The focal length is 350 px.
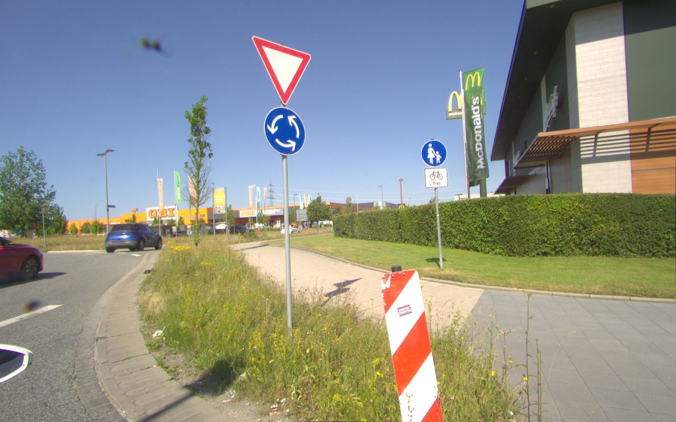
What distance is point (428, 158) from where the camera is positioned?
7797mm

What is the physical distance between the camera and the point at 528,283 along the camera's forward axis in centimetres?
631

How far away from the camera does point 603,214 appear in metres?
8.68

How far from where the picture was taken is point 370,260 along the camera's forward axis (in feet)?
33.0

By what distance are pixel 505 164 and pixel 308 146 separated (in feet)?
162

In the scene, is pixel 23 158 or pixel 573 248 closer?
pixel 573 248

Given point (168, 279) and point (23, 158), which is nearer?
point (168, 279)

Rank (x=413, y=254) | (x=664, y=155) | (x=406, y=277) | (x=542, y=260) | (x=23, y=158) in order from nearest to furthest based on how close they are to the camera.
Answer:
(x=406, y=277)
(x=542, y=260)
(x=413, y=254)
(x=664, y=155)
(x=23, y=158)

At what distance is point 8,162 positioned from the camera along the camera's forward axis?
39403mm

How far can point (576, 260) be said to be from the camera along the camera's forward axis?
8.61m

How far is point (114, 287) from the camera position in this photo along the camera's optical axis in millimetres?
7671

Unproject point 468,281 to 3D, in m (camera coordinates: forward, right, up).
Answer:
(6.77, 2.54, -1.21)

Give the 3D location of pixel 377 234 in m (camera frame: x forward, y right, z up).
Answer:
(18.29, 2.09, -0.88)

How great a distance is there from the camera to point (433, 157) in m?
7.79

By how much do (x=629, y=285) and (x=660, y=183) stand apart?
10.1m

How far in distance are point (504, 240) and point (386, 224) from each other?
7.58m

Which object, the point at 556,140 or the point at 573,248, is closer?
the point at 573,248

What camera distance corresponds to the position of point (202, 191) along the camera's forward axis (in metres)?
13.9

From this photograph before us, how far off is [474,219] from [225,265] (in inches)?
301

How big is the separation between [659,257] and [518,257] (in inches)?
118

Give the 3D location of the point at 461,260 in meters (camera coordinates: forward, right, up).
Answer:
(9.75, 3.45, -1.16)

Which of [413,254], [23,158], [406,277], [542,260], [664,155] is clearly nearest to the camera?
[406,277]

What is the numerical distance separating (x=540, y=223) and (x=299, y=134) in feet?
25.6
